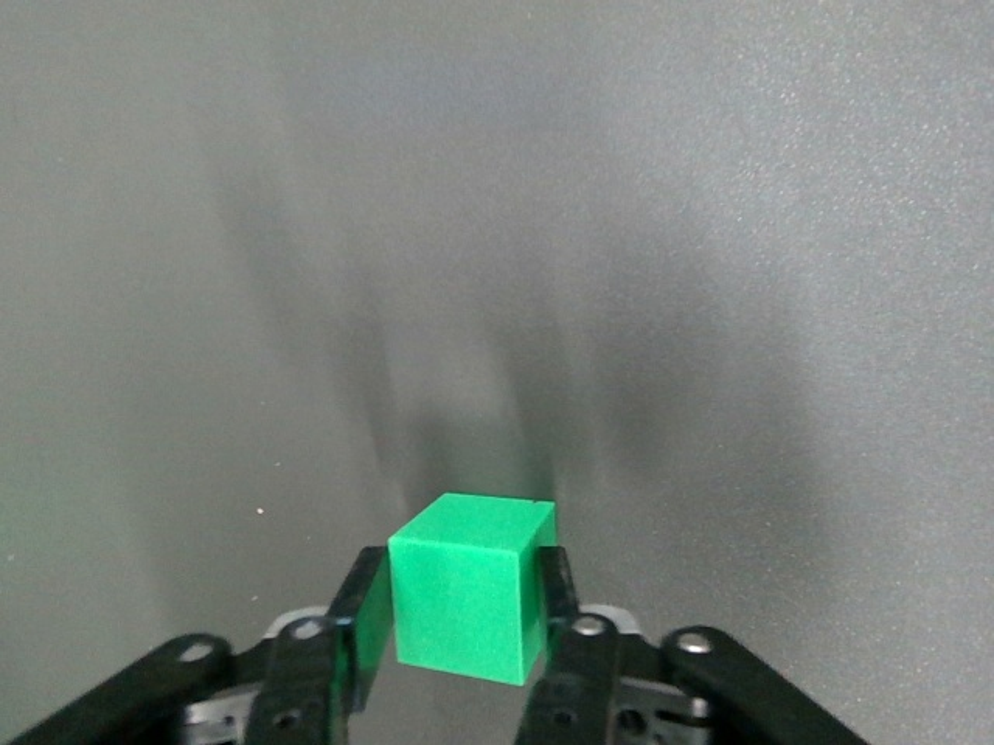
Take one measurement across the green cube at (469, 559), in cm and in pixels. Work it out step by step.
Physical size ≈ 4.7 cm
Endpoints: (455, 674), (478, 496)
Size in pixels = √((478 - 455)² + (674 - 496)²) = 179 px
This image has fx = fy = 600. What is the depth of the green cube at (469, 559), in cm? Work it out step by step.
Distance from the camera = focal length · physical size / size in pixels = 600 · 4.7 / 179 = 15.8 cm
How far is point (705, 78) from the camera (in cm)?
14.2
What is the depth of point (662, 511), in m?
0.16
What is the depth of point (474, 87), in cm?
16.0
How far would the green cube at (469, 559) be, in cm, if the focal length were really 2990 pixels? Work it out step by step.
Distance from the camera = focal length · physical size / size in pixels = 2990 · 4.7 / 179 = 78.5 cm
